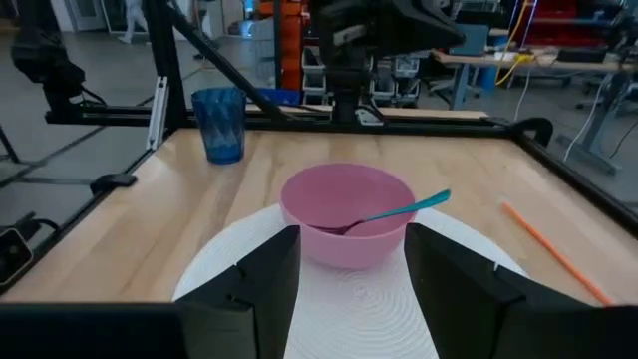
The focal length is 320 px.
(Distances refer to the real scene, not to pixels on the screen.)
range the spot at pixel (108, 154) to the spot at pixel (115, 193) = 231.6 cm
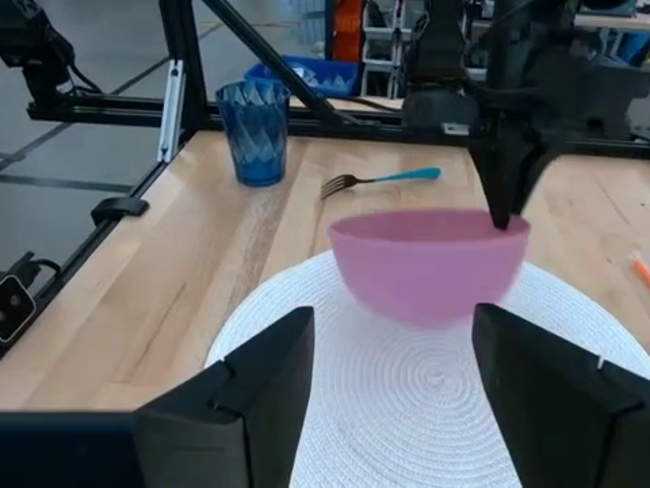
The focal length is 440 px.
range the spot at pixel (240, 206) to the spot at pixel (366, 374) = 28.1 cm
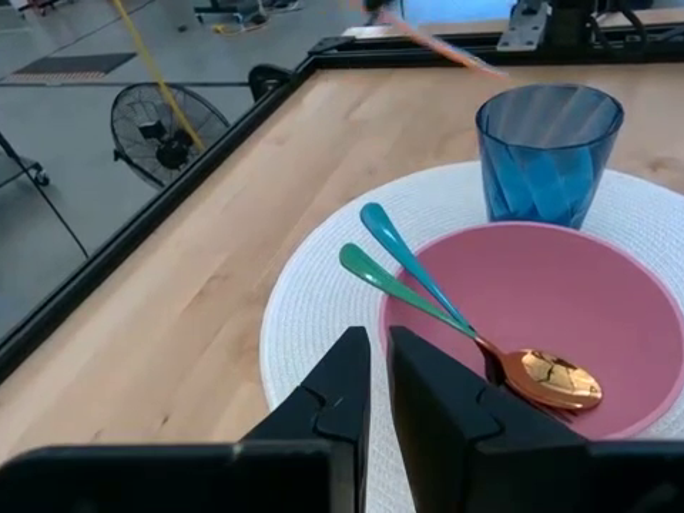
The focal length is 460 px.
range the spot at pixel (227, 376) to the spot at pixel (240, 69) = 352.6 cm
